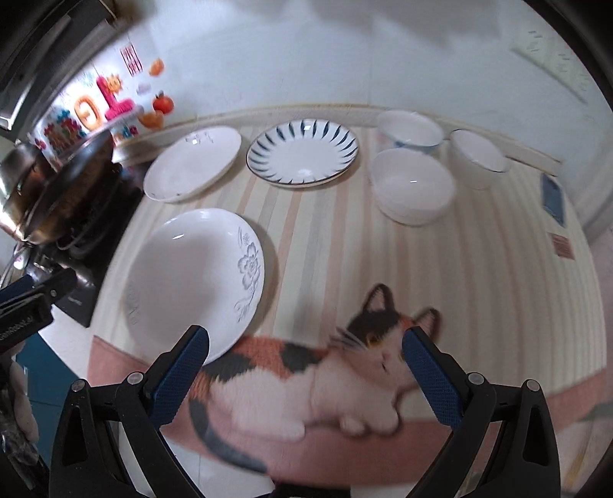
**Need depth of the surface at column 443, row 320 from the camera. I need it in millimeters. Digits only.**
221

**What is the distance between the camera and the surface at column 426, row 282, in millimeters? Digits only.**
243

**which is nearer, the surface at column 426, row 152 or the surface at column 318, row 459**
surface at column 318, row 459

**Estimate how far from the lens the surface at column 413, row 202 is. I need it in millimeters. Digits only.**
293

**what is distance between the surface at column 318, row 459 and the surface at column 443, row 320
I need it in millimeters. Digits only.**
195

